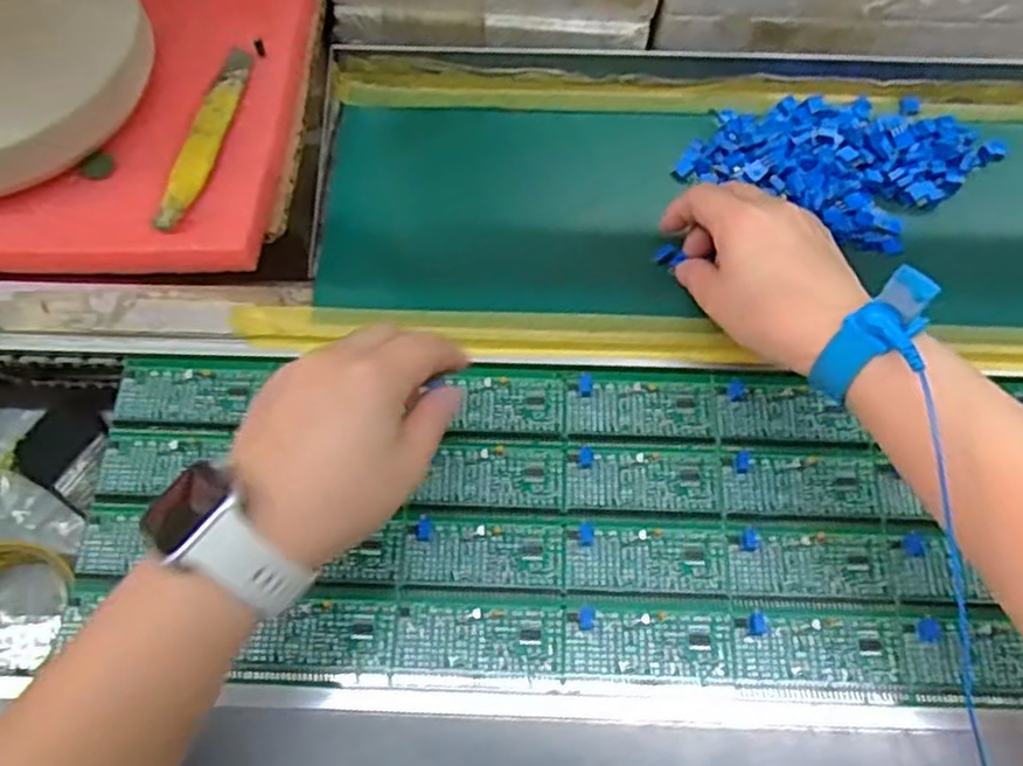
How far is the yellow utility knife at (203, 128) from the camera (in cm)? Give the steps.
Edges: (242, 48), (166, 232)
Real size across the view ≈ 11.3 cm
Size in pixels = √((242 - 166)² + (232 - 48)²) = 199 px
Focal length ≈ 800 px
Distance from the camera = focal length · real size / size in pixels = 800 · 11.3 / 199 = 45.4 cm
